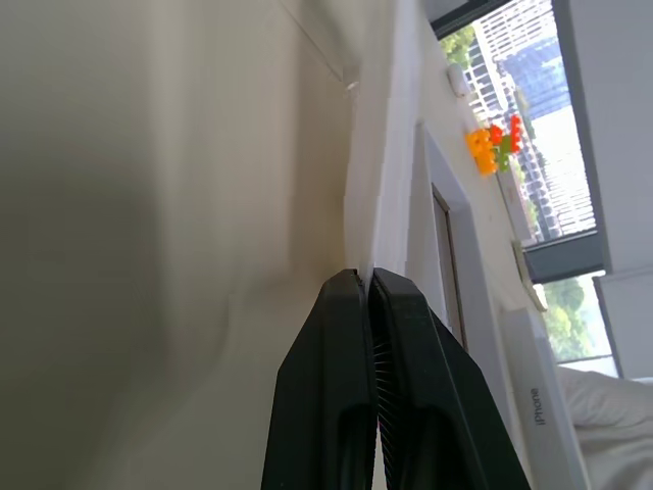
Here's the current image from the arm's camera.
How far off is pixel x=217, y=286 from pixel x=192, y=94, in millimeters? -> The distance is about 48 millimeters.
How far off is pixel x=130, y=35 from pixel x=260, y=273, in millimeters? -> The distance is about 61 millimeters.
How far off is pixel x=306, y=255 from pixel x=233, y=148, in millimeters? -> The distance is about 37 millimeters.
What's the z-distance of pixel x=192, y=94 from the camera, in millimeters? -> Approximately 98 millimeters.
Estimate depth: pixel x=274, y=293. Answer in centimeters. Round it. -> Depth: 10 centimeters.
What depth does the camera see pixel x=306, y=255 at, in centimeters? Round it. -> Roughly 12 centimeters.
